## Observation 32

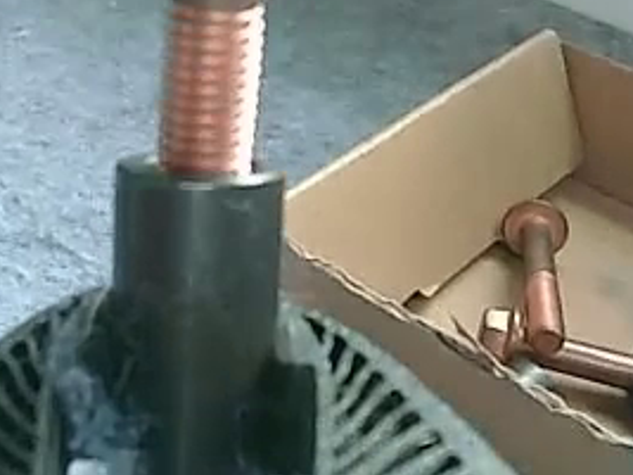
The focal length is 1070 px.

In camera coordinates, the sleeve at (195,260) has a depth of 10.6 cm.
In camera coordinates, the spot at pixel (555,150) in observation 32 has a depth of 37.2 cm.
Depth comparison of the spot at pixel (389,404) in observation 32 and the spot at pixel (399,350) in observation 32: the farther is the spot at pixel (399,350) in observation 32.
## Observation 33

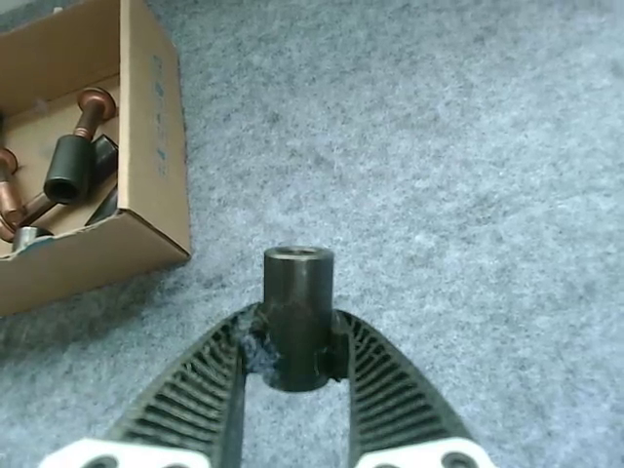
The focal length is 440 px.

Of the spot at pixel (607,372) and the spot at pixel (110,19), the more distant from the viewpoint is the spot at pixel (110,19).
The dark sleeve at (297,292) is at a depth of 10.6 cm.
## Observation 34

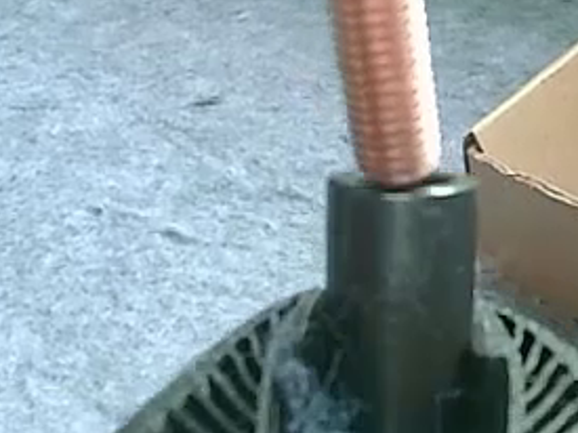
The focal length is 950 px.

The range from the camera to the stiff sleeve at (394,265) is 10.6 cm.
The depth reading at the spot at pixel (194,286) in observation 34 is 31.5 cm.
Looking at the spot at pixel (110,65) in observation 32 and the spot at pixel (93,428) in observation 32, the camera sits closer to the spot at pixel (93,428) in observation 32.
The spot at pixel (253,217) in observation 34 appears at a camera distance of 33.7 cm.
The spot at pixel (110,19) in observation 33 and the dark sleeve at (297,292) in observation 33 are 23.6 cm apart.
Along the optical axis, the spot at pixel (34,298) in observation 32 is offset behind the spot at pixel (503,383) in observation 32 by 7.2 cm.
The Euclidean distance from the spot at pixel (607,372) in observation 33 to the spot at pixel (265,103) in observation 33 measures 20.1 cm.
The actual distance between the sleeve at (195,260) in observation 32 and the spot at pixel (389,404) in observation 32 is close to 2.3 cm.
